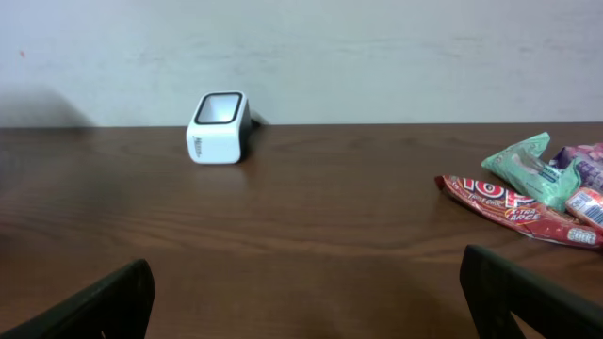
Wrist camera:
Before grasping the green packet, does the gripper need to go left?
No.
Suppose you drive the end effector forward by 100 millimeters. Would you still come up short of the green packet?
Yes.
